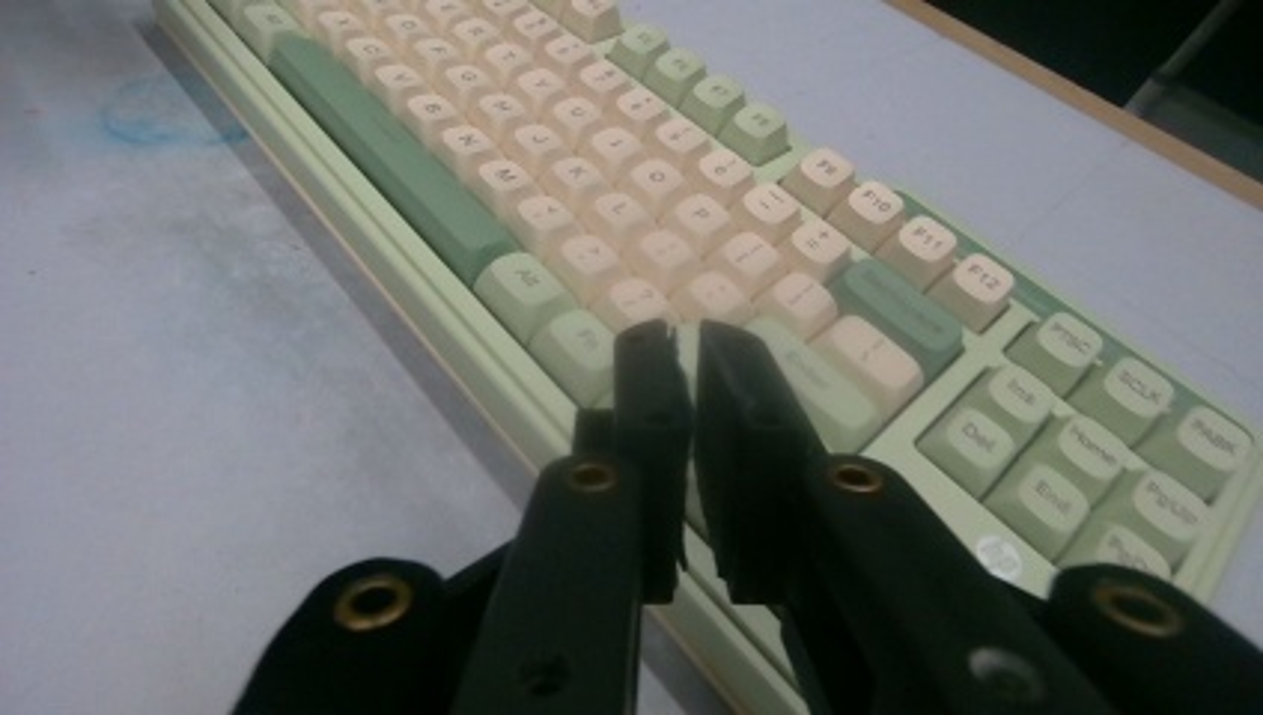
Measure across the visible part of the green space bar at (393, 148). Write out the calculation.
Actual size ≈ 1.6 cm
Opposite edges: (368, 174), (409, 134)
Size in pixels = √((409 - 368)² + (174 - 134)²) = 57 px
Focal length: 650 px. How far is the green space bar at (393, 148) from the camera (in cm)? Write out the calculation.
Depth = focal length · actual size / size in pixels = 650 · 1.6 / 57 = 18.2 cm
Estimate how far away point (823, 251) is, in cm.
18.0
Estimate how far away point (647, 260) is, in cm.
17.3
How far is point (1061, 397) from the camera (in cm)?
17.0
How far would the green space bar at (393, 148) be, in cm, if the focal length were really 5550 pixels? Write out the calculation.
Depth = focal length · actual size / size in pixels = 5550 · 1.6 / 57 = 155.8 cm
